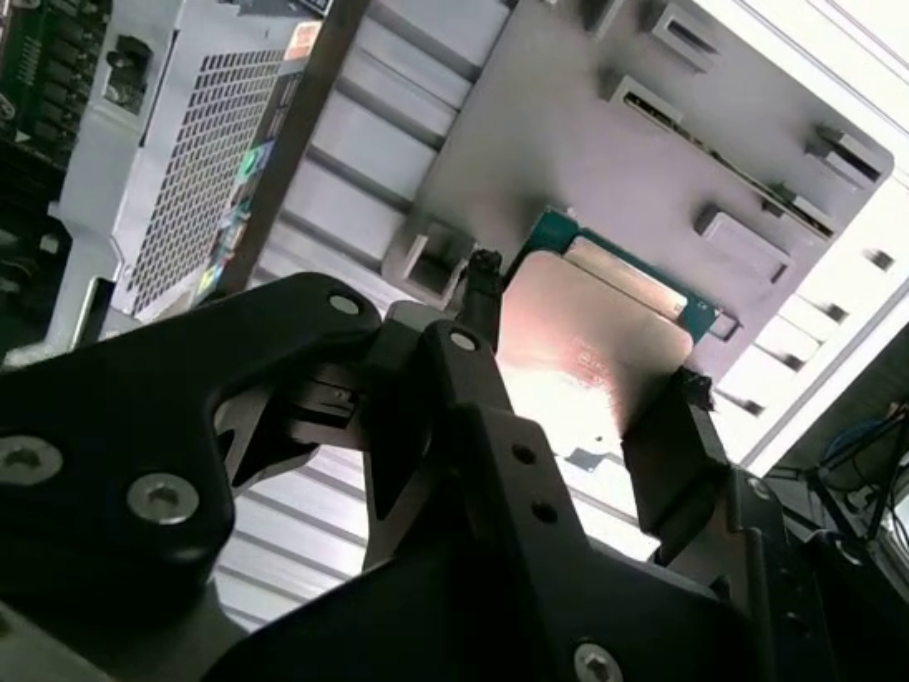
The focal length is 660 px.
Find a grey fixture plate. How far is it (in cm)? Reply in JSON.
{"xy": [539, 140], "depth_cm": 35.0}
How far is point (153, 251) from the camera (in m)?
0.251
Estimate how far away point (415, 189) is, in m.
0.367
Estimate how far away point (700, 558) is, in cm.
11.0
